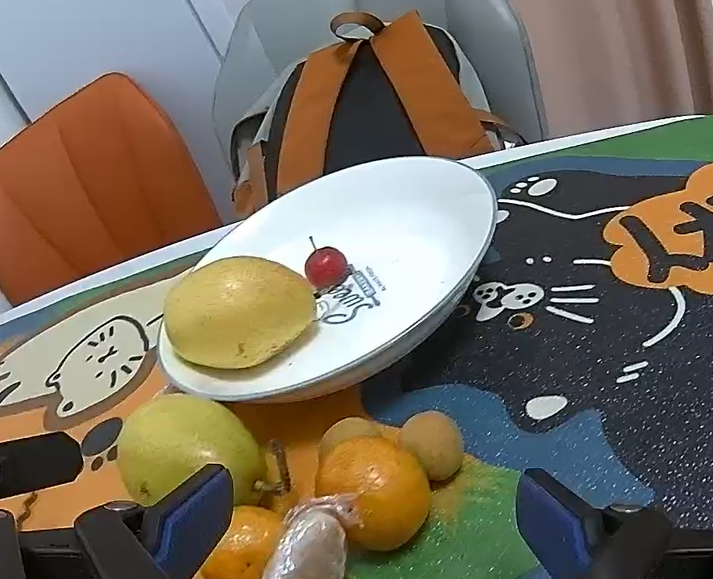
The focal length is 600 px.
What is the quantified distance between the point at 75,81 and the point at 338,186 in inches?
38.07

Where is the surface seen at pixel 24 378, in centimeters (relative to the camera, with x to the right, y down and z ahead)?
(-31.1, 7.8, 49.7)

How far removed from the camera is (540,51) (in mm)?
1359

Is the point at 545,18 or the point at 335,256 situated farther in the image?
the point at 545,18

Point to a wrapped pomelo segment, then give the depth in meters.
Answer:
(295, 570), 0.188 meters

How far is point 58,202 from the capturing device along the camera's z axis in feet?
3.597

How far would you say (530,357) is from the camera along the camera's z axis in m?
0.267

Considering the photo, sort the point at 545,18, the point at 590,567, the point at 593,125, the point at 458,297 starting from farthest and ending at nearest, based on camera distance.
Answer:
1. the point at 593,125
2. the point at 545,18
3. the point at 458,297
4. the point at 590,567

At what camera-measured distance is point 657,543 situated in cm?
7.7

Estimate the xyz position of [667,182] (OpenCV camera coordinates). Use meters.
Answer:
(0.187, -0.067, 0.325)

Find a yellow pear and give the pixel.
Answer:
[238, 312]

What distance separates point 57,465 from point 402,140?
0.552m

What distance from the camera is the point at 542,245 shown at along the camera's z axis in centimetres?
32.7

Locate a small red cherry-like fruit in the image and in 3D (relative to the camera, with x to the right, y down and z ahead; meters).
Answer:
(327, 266), at (-0.017, -0.014, 0.359)

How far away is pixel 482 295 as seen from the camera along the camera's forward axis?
31.7cm

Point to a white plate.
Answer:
[428, 220]

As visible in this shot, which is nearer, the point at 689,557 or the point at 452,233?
the point at 689,557

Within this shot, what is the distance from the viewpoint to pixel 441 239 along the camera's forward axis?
0.348 m

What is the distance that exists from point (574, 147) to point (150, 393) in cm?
33.7

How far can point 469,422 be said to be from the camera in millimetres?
253

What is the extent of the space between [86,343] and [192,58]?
752 millimetres
